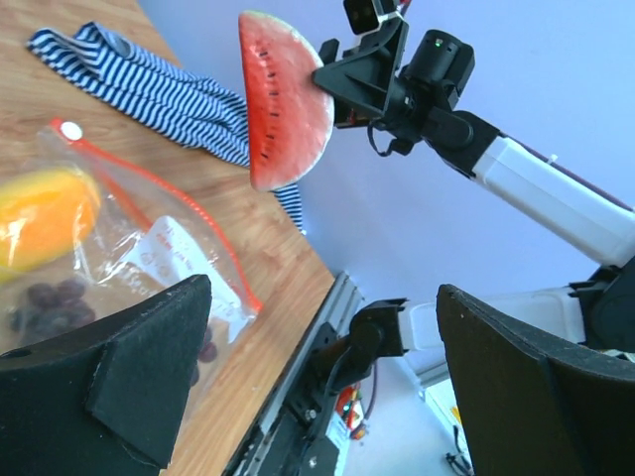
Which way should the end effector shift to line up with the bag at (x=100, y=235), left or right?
Left.
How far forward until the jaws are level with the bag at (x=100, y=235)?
Approx. 113 mm.
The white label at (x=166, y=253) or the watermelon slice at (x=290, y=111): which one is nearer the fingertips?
The white label.
